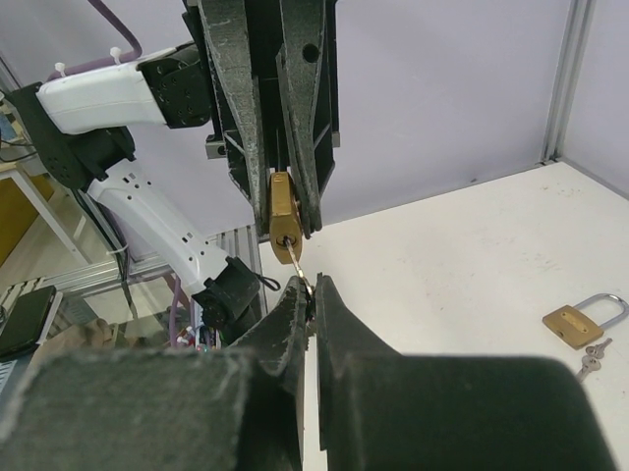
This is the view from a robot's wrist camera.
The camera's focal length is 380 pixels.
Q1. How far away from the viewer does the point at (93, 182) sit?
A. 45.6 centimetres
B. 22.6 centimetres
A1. A

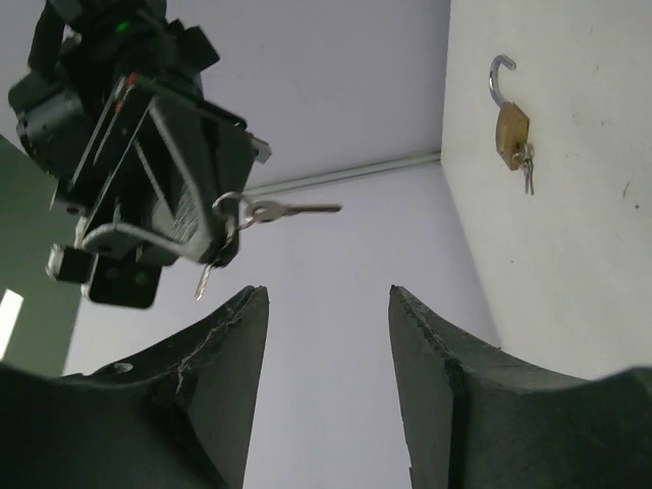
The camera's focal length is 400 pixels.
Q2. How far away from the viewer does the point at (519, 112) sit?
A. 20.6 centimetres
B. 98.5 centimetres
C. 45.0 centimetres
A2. C

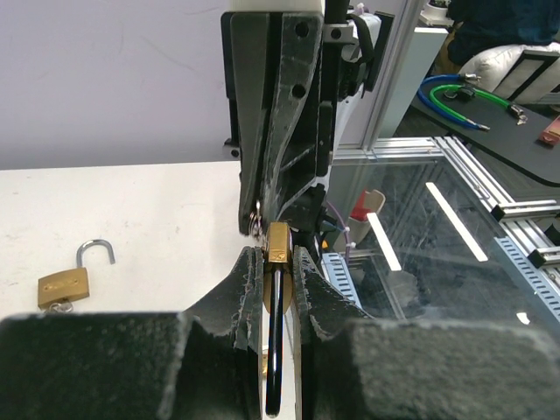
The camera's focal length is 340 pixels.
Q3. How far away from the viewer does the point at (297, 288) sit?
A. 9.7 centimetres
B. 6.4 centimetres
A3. A

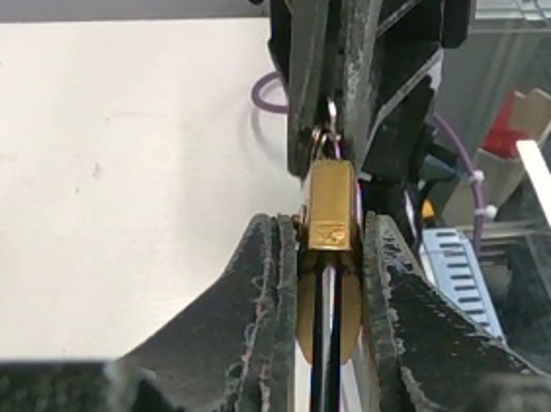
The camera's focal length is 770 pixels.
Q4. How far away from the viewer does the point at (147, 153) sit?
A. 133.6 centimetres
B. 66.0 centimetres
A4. B

